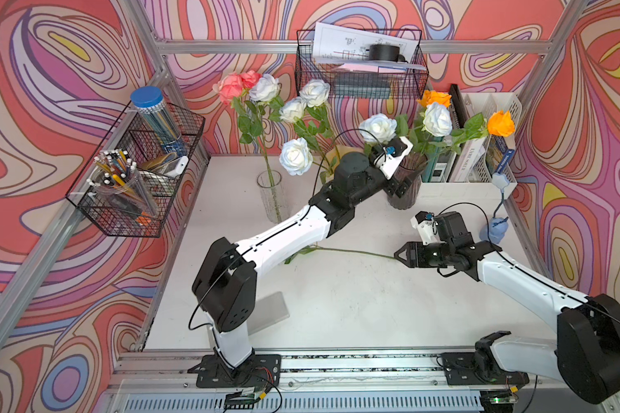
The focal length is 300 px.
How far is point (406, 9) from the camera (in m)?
0.861
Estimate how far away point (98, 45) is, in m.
0.713
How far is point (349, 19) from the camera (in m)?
0.884
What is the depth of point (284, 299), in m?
0.857
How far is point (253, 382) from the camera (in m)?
0.729
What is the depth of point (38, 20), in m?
0.563
